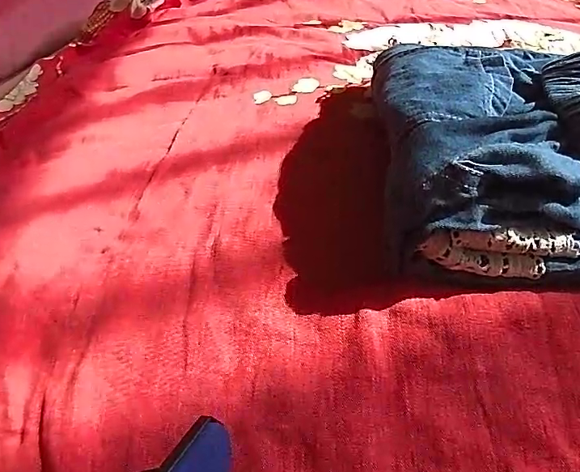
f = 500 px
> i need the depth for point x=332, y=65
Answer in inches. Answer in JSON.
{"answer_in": 15.1}
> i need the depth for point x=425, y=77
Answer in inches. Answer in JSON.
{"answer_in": 9.6}
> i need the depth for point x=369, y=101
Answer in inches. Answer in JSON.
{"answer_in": 13.3}
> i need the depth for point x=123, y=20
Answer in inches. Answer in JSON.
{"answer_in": 21.4}
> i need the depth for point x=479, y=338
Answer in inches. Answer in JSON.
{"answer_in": 7.4}
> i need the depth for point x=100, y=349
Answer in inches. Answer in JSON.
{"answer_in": 8.0}
